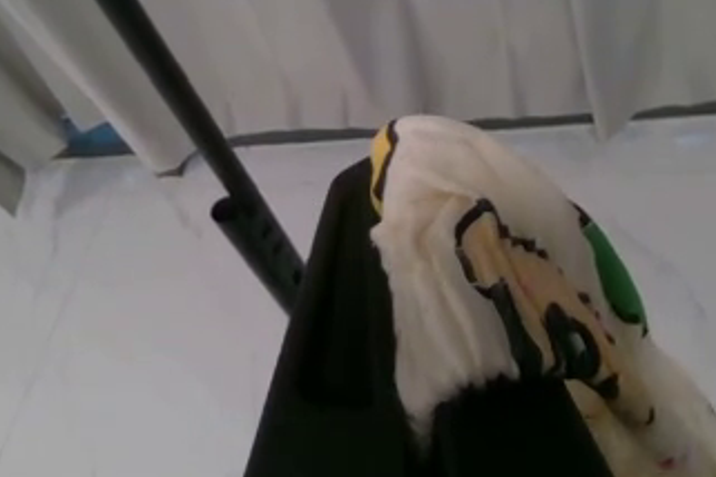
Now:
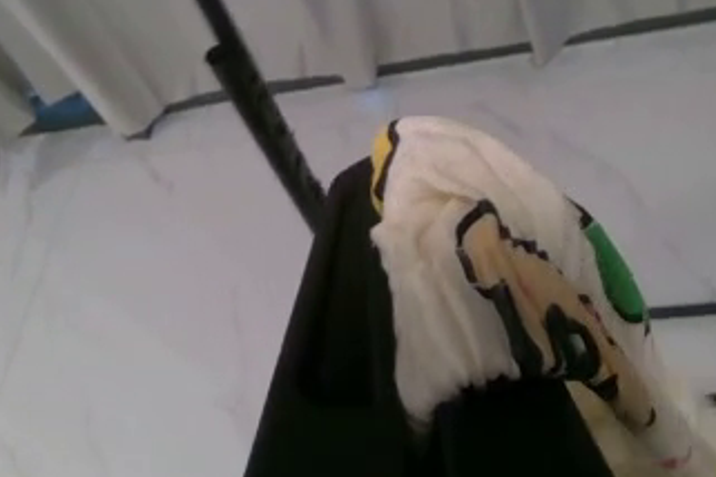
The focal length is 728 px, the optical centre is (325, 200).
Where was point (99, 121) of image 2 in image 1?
[131, 153]
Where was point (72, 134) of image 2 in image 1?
[103, 163]
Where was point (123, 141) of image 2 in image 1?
[154, 177]
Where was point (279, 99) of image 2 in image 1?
[318, 147]
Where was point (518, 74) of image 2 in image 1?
[578, 147]
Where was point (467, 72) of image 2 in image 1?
[520, 137]
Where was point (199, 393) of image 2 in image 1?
[206, 468]
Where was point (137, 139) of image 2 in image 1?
[168, 176]
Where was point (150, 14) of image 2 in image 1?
[187, 52]
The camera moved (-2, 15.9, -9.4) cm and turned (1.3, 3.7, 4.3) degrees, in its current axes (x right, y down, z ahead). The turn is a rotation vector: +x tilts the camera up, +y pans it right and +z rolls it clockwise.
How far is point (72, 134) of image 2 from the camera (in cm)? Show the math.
Same point in image 1: (103, 163)
Lens distortion: small
With the camera's turn undone = (103, 163) rotated by (-1.3, -3.7, -4.3) degrees = (49, 198)
Disparity in y = 198 - 134 = 64 px
Pixels from centre = 198 - 200 = -2 px
Depth = (focal length * move down - pixels from centre * move ahead) / disparity = (728 * 15.9 - (-2) * (-9.4)) / 64 = (11575.2 - 18.8) / 64 = 11556.4 / 64 = 180.6 cm
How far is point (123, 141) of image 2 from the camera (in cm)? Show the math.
Same point in image 1: (154, 177)
Lens distortion: small
With the camera's turn undone = (154, 177) rotated by (-1.3, -3.7, -4.3) degrees = (103, 208)
Disparity in y = 208 - 141 = 67 px
Pixels from centre = 208 - 200 = 8 px
Depth = (focal length * move down - pixels from centre * move ahead) / disparity = (728 * 15.9 - 8 * (-9.4)) / 67 = (11575.2 - (-75.2)) / 67 = 11650.4 / 67 = 173.9 cm
